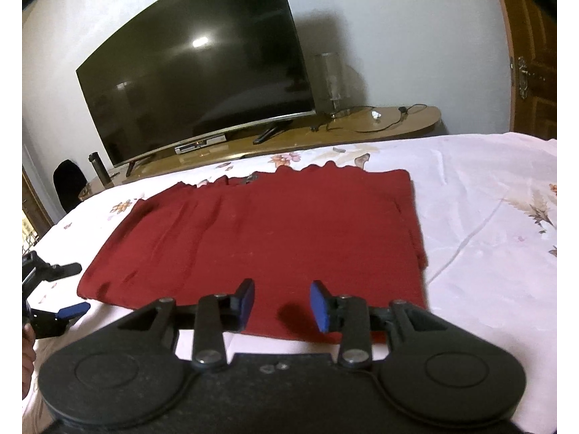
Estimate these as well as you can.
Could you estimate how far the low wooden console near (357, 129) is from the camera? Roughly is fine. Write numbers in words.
Seventy-seven centimetres.
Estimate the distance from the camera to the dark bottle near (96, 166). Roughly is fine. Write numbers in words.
One hundred three centimetres.
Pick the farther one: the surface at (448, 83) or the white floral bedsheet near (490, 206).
The surface at (448, 83).
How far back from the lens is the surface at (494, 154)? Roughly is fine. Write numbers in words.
Thirty-one centimetres.
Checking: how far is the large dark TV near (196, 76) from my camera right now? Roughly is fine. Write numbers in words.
Eighty-one centimetres.
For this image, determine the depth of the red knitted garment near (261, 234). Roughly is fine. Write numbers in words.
Twenty-seven centimetres.
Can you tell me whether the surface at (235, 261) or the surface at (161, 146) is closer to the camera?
The surface at (235, 261).
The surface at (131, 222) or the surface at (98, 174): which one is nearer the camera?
The surface at (131, 222).
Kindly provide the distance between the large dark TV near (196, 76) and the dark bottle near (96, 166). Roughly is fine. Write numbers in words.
Seventy-seven centimetres.
